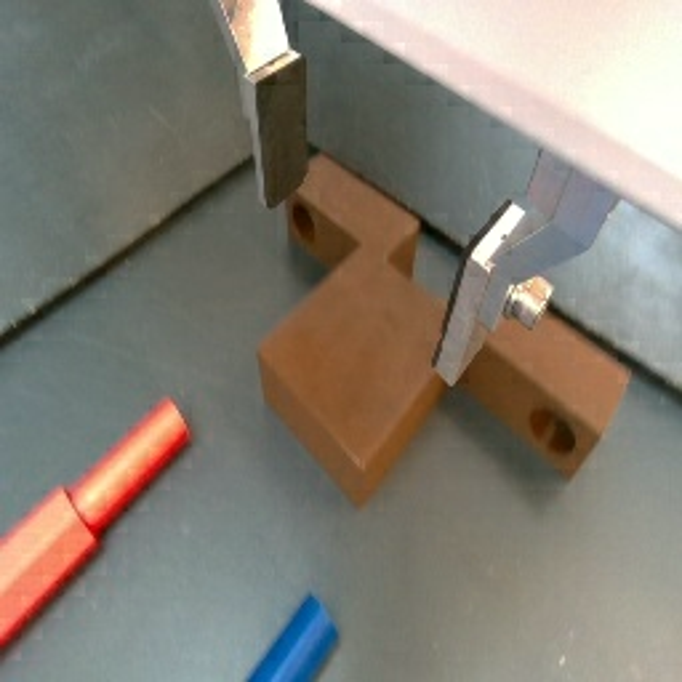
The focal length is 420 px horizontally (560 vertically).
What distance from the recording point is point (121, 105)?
23.9cm

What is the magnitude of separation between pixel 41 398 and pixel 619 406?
10.93 inches

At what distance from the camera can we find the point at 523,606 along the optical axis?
15.4cm

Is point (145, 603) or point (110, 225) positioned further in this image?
point (110, 225)

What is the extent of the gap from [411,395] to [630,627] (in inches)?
3.95

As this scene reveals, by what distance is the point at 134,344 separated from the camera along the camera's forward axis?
0.704 ft

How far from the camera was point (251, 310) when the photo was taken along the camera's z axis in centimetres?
22.7

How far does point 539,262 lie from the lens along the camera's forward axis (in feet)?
0.346

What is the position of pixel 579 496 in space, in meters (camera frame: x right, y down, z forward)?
(0.105, 0.049, 0.175)

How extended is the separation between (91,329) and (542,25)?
227mm

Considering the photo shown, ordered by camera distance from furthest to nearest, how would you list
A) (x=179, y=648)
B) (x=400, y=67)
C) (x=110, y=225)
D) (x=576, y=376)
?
1. (x=400, y=67)
2. (x=110, y=225)
3. (x=576, y=376)
4. (x=179, y=648)

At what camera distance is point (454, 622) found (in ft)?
0.498

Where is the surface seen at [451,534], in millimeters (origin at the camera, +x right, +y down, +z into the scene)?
(48, 58, 168)

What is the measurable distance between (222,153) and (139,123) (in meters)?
0.051

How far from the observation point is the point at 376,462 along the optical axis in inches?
6.29

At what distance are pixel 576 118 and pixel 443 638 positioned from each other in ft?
0.450

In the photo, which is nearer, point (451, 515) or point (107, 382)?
point (451, 515)

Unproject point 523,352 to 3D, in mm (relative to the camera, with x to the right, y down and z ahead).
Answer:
(80, 3, 175)

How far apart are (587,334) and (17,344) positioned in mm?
297

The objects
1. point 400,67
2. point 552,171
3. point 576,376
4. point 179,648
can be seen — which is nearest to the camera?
point 552,171

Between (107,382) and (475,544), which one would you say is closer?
(475,544)

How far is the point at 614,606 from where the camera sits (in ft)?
0.507

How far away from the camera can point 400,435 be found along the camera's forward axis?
0.171 metres
